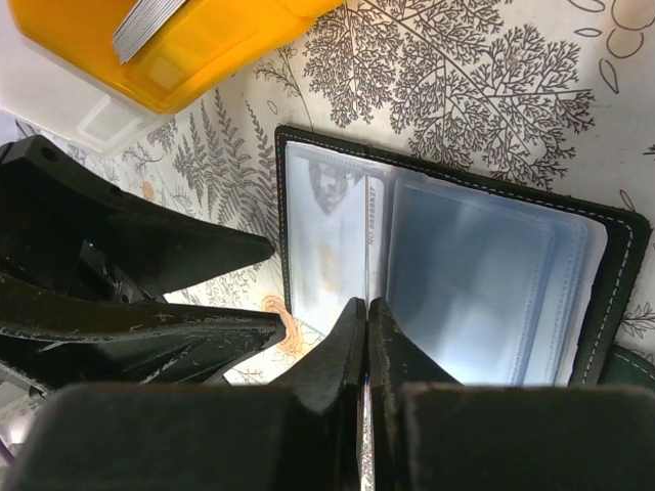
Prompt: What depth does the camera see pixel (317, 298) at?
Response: 0.222 m.

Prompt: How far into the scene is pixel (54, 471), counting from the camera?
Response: 0.032 m.

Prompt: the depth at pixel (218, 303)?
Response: 0.334 m.

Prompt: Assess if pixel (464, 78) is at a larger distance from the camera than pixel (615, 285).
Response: Yes.

